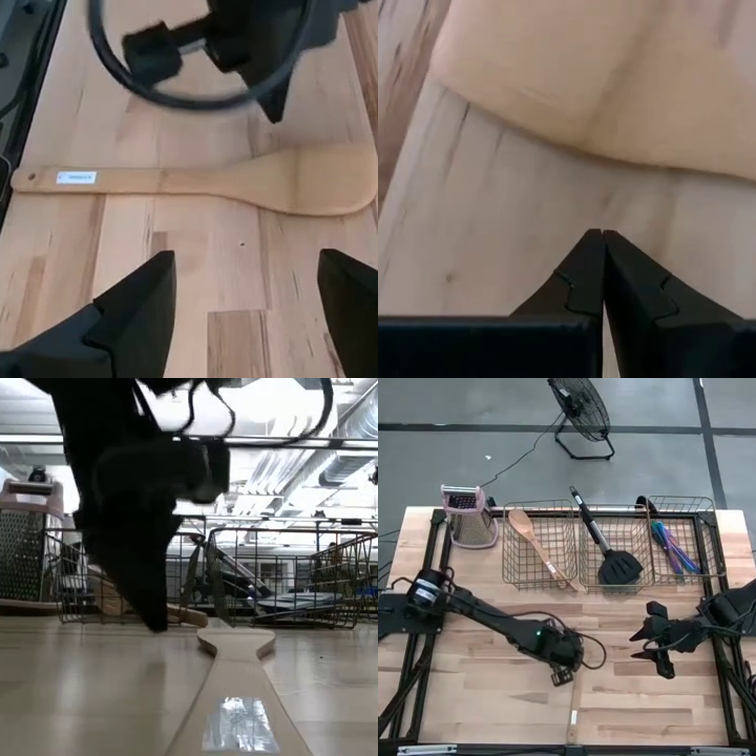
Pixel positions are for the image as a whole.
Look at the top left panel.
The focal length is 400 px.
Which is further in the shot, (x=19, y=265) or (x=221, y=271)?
(x=19, y=265)

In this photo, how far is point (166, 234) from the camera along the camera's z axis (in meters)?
0.303

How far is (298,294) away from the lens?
255 mm

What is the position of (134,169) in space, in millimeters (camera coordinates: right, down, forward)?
(-46, -17, 342)

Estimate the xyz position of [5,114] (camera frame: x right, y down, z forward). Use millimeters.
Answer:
(-174, -70, 389)

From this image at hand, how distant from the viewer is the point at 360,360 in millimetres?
79

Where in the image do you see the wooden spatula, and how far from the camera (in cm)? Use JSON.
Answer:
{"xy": [221, 179], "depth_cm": 31.5}

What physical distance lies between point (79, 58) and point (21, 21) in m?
1.962

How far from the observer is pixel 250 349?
9.69 inches

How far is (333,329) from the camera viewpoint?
9.2 centimetres

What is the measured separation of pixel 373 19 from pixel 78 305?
0.361m

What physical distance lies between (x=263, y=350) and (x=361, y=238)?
0.101 metres

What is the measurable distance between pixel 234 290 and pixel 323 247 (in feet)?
0.225

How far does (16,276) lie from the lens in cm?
31.9

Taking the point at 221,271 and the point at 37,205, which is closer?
the point at 221,271

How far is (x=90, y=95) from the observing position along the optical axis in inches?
15.88

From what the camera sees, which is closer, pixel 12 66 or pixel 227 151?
pixel 227 151

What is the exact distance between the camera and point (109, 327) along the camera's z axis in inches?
2.54
